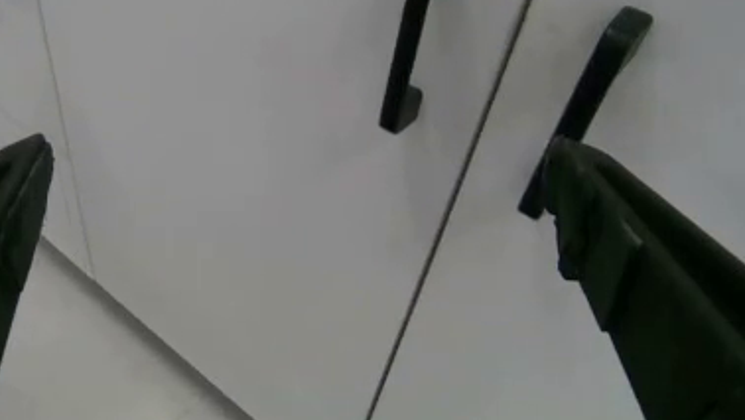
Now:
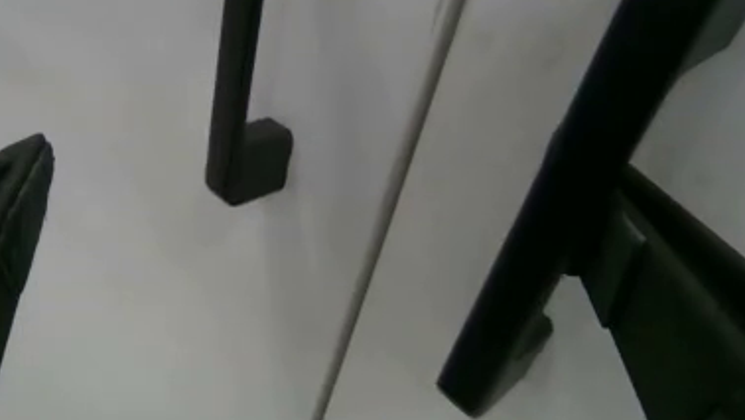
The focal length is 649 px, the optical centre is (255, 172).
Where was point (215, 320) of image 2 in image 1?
[367, 196]
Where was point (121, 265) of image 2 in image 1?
[286, 174]
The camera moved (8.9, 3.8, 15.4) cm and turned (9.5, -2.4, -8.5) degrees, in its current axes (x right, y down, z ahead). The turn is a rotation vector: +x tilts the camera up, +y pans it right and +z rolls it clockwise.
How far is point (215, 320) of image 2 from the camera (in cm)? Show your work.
Same point in image 1: (367, 196)
Lens distortion: small
Corrected for the turn = (367, 196) rotated by (-9.5, 2.4, 8.5) degrees = (385, 325)
Shift in x = 385 - 215 = 170 px
Pixels from centre = 385 - 255 = 130 px
Depth = (focal length · move right - pixels from centre · move ahead) / shift = (649 · 8.9 - 130 · 15.4) / 170 = (5776.1 - 2002) / 170 = 3774.1 / 170 = 22.2 cm
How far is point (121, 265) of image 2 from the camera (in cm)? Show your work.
Same point in image 1: (286, 174)
Lens distortion: small
Corrected for the turn = (286, 174) rotated by (-9.5, 2.4, 8.5) degrees = (305, 289)
Shift in x = 305 - 121 = 184 px
Pixels from centre = 305 - 255 = 50 px
Depth = (focal length · move right - pixels from centre · move ahead) / shift = (649 · 8.9 - 50 · 15.4) / 184 = (5776.1 - 770) / 184 = 5006.1 / 184 = 27.2 cm
